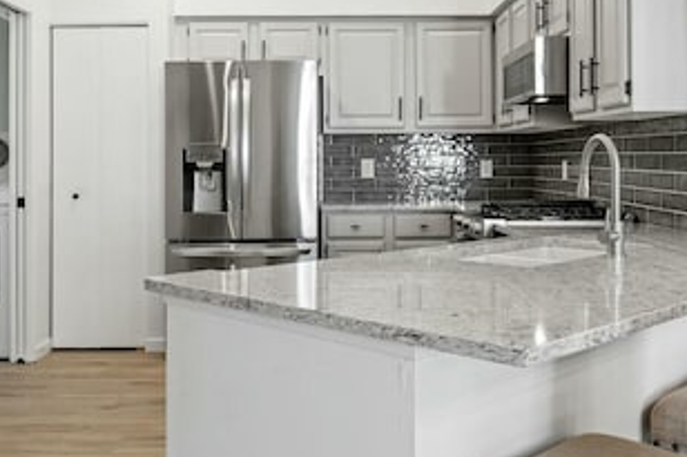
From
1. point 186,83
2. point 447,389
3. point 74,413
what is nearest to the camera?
point 447,389

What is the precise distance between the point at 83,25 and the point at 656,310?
4.39m

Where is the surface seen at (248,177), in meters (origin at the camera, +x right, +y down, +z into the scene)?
(-0.54, -0.29, 4.79)

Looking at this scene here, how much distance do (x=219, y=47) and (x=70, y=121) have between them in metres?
1.02

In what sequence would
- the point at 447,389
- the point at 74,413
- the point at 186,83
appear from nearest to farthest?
the point at 447,389, the point at 74,413, the point at 186,83

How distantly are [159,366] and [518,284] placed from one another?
3399 millimetres

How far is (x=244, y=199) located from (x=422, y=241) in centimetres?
113

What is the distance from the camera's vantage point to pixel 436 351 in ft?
4.48

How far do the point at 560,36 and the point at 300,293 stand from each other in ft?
8.17

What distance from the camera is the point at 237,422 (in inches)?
66.6

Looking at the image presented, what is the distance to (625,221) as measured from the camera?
3703 mm

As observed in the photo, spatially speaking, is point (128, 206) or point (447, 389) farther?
point (128, 206)

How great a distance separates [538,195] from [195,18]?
2.45 m

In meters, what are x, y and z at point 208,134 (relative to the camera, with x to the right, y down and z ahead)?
(-0.76, -0.53, 4.78)

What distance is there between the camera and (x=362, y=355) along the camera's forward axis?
1.45m

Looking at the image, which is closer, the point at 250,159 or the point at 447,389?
the point at 447,389

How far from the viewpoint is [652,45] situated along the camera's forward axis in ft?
9.59

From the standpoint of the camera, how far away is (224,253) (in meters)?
4.78

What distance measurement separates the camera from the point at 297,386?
1561 millimetres

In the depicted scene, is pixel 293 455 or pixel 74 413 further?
pixel 74 413

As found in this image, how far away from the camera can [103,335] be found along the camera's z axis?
17.2 feet

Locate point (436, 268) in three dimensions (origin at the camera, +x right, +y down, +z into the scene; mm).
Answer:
(227, 97, 2130)

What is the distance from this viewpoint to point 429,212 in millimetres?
5126
